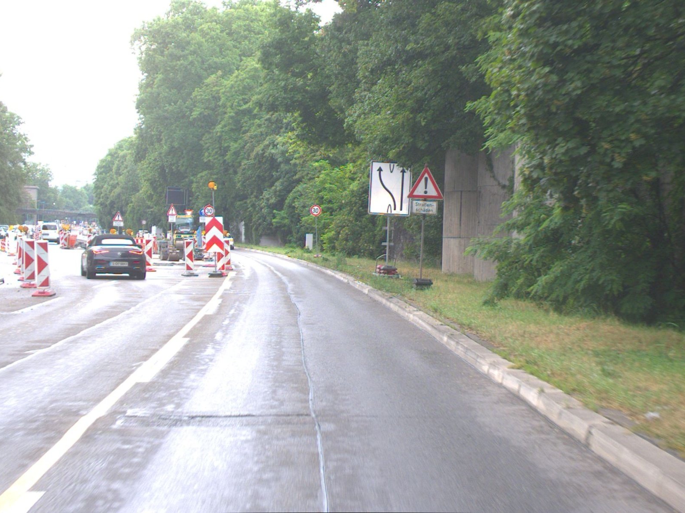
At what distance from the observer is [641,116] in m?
16.8

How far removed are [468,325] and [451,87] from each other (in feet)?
90.3

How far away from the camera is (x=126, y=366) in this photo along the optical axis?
16.0 metres

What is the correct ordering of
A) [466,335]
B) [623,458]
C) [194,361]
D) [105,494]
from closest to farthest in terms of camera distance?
[105,494], [623,458], [194,361], [466,335]

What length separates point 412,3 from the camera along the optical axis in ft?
167

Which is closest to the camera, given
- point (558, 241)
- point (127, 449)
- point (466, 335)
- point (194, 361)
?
point (127, 449)

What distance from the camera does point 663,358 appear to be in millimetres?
15500

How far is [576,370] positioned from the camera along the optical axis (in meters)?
13.5

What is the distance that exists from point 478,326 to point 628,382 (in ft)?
27.3

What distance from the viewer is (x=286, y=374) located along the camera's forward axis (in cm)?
1520

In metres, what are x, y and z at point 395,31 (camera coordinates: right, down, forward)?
(1.85, -7.85, 51.57)

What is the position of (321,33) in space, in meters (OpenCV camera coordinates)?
(-0.97, -10.35, 68.40)

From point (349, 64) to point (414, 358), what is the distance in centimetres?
4048

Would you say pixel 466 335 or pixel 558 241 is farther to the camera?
pixel 558 241

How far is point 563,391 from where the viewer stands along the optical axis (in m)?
12.6

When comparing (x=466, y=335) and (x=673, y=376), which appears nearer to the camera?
(x=673, y=376)

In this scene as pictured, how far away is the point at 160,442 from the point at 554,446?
2806 mm

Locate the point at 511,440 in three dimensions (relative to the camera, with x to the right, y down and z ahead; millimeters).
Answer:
(1213, 1312, 10501)

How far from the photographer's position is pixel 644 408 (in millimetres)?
11022

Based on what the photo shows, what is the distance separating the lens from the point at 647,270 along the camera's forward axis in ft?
77.0

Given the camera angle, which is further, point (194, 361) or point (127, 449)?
point (194, 361)

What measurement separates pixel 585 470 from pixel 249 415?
3399mm

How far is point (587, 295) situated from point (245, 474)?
1687 cm
